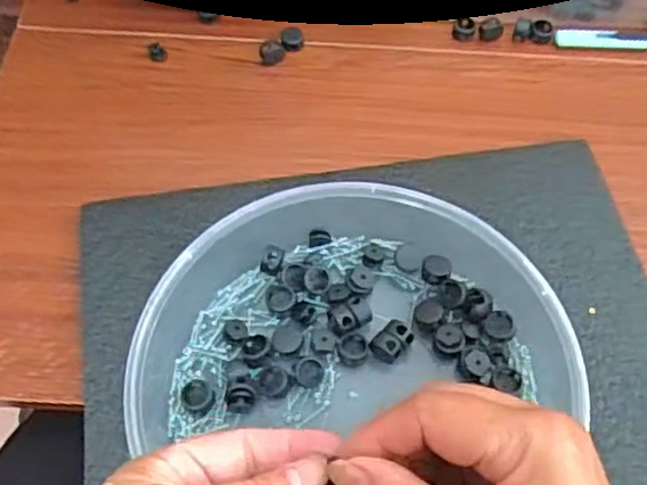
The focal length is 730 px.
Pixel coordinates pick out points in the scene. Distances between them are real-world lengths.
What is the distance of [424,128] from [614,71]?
0.16m

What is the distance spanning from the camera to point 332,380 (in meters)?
0.41

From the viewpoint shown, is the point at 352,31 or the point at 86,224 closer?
the point at 86,224

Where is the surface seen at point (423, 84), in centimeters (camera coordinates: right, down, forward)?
(7.7, -12.2, 56.9)

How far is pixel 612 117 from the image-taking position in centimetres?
54.5

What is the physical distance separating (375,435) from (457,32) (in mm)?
420

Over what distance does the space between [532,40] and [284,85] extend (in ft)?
0.69

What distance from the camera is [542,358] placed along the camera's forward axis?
40.1cm

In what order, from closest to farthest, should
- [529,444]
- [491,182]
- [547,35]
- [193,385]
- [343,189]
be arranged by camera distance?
1. [529,444]
2. [193,385]
3. [343,189]
4. [491,182]
5. [547,35]

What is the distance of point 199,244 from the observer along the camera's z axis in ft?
1.36

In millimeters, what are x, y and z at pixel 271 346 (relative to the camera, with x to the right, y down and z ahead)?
(-29, 58, 408)

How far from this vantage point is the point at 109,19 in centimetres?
59.7

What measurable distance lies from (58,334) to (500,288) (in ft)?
0.86

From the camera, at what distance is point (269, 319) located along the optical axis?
0.42 m

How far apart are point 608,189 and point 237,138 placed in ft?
0.86

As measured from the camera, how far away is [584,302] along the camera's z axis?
1.470 feet

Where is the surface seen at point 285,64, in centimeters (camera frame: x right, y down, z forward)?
(-3.0, -14.0, 57.5)

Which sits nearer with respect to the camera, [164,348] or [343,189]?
[164,348]

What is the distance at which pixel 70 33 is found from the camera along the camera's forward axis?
57.9 cm

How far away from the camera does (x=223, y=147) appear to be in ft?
1.75

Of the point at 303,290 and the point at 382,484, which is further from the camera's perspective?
the point at 303,290

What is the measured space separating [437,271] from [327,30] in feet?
0.83

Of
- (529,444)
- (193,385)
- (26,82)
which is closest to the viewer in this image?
(529,444)
